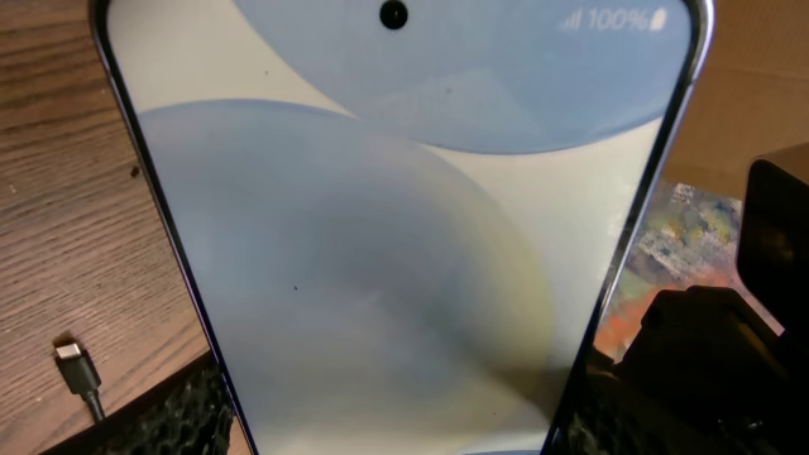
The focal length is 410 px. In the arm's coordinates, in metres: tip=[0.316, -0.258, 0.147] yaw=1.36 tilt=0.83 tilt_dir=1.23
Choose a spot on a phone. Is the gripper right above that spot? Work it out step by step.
Phone: at (402, 149)
Where the gripper would land: (401, 373)
Error right in the picture: about -0.004 m
Error up in the picture: about 0.056 m
Picture right, in the arm's axes = (cos(yaw), sin(yaw)) = (cos(1.36), sin(1.36)) = (0.209, 0.978)
Picture up, in the arm's axes = (-sin(yaw), cos(yaw)) = (-0.978, 0.209)
Move = error right * picture right + error up * picture up = -0.004 * (0.209, 0.978) + 0.056 * (-0.978, 0.209) = (-0.056, 0.008) m
Goal = tip + move = (0.316, -0.258) + (-0.056, 0.008) = (0.260, -0.250) m
Distance to move = sqrt((-0.056)^2 + 0.008^2) = 0.057 m
Lined up (within 0.02 m)? 0.057 >= 0.02, so no
